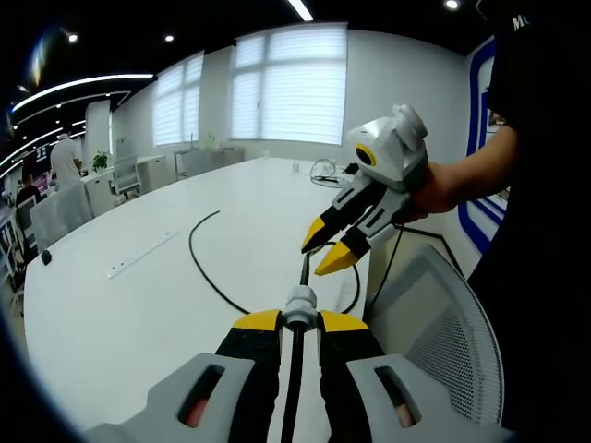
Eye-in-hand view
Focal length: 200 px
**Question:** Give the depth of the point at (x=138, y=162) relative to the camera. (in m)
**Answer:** 2.414 m

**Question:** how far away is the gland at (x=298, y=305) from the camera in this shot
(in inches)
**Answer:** 4.3 in

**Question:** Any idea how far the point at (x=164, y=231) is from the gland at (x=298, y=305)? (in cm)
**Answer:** 64.4 cm

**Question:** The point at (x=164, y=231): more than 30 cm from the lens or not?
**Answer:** yes

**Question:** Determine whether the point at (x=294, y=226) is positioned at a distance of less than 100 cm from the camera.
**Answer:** yes

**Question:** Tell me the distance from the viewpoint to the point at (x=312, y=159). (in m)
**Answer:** 2.438 m

